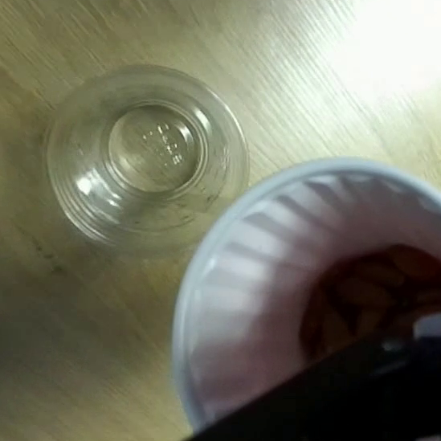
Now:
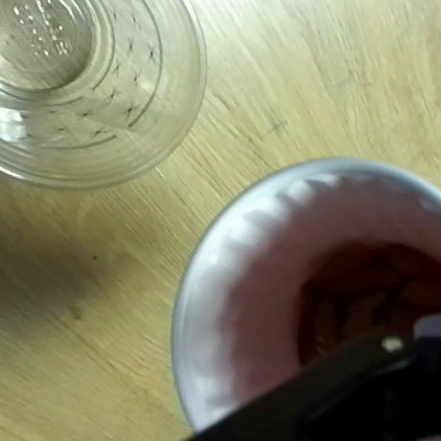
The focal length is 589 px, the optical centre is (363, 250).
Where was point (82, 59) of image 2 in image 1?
[192, 167]
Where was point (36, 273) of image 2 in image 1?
[164, 336]
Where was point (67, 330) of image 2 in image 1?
hidden
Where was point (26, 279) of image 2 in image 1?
[156, 342]
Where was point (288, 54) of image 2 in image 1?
[359, 144]
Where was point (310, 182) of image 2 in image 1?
moved
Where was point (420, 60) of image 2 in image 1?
out of view
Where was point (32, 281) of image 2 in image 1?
[161, 343]
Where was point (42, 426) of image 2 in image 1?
out of view
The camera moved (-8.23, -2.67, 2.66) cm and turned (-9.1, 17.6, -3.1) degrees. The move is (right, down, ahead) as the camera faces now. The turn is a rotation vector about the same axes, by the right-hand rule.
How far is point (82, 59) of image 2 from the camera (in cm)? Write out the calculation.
Match in image 1: (192, 167)
Lens distortion: small
Corrected for the turn = (192, 167) rotated by (9.1, -17.6, 3.1) degrees = (-35, 30)
Shift in x = -35 - 82 = -117 px
Pixels from centre = -35 - 363 = -398 px
Depth = (focal length · move right - pixels from centre · move ahead) / shift = (589 · (-8.23) - (-398) · 2.66) / (-117) = (-4847.47 - (-1058.68)) / (-117) = -3788.79 / (-117) = 32.4 cm
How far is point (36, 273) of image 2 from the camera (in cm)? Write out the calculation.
Match in image 1: (164, 336)
Lens distortion: small
Corrected for the turn = (164, 336) rotated by (9.1, -17.6, 3.1) degrees = (-69, 230)
Shift in x = -69 - 36 = -105 px
Pixels from centre = -69 - 363 = -432 px
Depth = (focal length · move right - pixels from centre · move ahead) / shift = (589 · (-8.23) - (-432) · 2.66) / (-105) = (-4847.47 - (-1149.12)) / (-105) = -3698.35 / (-105) = 35.2 cm
